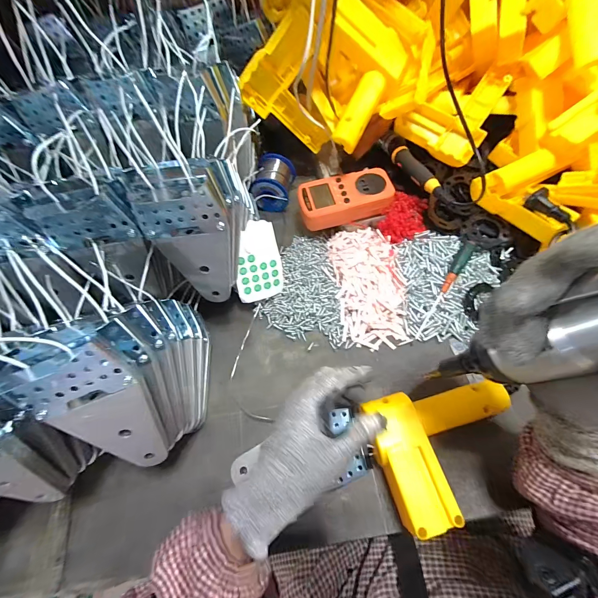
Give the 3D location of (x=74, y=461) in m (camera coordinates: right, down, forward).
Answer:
(-0.195, 0.141, 0.252)

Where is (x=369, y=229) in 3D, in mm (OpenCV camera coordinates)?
(104, -103, 432)

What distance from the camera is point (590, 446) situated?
0.183m

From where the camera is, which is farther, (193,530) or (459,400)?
(459,400)

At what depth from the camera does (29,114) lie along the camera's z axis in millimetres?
313

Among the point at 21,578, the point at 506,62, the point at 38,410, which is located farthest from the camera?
the point at 506,62

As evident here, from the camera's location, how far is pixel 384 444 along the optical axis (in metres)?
0.274

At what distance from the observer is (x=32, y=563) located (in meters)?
0.286

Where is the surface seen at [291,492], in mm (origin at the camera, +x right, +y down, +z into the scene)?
(-6, 146, 221)

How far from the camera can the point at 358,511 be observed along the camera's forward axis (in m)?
0.290

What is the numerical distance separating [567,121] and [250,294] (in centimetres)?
42.2

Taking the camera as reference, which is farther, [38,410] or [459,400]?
[459,400]

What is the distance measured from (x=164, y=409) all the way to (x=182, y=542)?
97 mm

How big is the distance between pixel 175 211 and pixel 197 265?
5.9 centimetres

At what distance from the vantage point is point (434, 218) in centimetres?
39.1

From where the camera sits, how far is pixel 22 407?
0.197m

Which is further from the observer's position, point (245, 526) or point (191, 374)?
point (191, 374)

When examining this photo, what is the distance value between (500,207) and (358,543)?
0.507 metres

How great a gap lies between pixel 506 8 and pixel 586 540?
55.3 cm

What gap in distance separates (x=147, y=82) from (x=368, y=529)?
1.665 ft

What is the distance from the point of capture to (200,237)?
9.98 inches

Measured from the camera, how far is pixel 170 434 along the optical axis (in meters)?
0.263

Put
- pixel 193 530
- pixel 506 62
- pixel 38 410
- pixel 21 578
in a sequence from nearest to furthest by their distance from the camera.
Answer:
1. pixel 38 410
2. pixel 193 530
3. pixel 21 578
4. pixel 506 62
